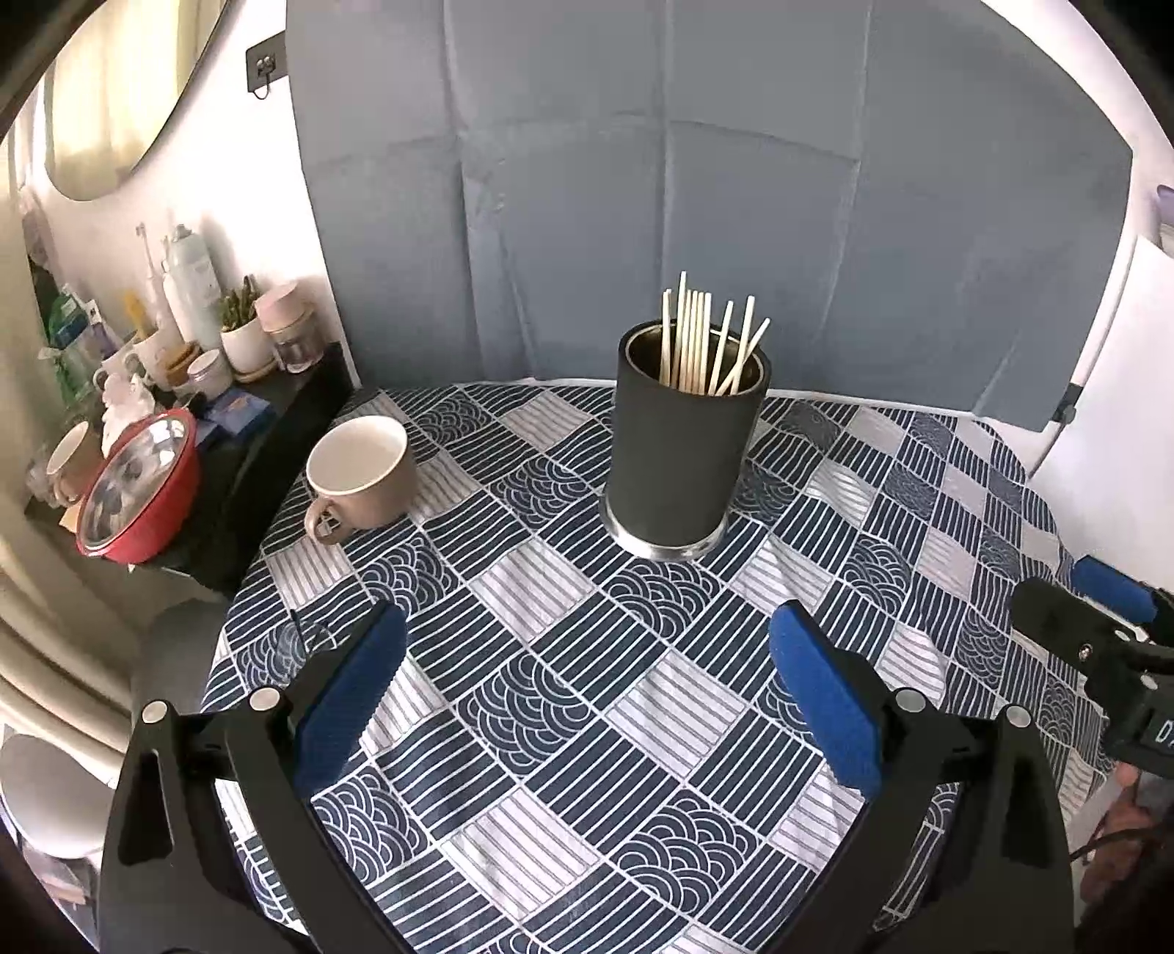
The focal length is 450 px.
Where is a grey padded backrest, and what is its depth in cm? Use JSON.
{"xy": [915, 190], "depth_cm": 31.2}
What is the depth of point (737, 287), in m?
0.436
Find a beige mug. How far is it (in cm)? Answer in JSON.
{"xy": [340, 468], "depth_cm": 37.6}
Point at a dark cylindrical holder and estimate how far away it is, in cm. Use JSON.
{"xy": [679, 445], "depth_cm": 29.2}
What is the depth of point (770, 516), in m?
0.405
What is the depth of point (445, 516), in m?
0.400
